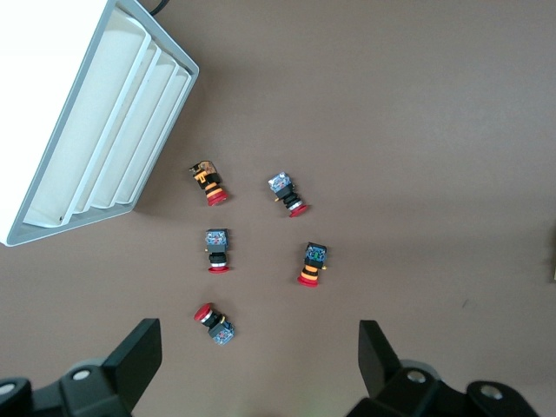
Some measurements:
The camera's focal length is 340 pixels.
The spot at (133, 156) or the spot at (4, 250), farther from camera? Answer in a sentence. Answer: For the spot at (133, 156) versus the spot at (4, 250), the deeper object is the spot at (4, 250).
I want to know how far the red push-buttons at (215, 323) is from the camera. Answer in a sentence. Answer: The estimated depth of the red push-buttons at (215, 323) from the camera is 63.5 centimeters.
Distance from camera to the spot at (33, 57): does it exceed 70 centimeters? True or false? Answer: false
Check whether the distance from the camera to the spot at (390, 129) exceeds 80 centimeters. True or false? Answer: false
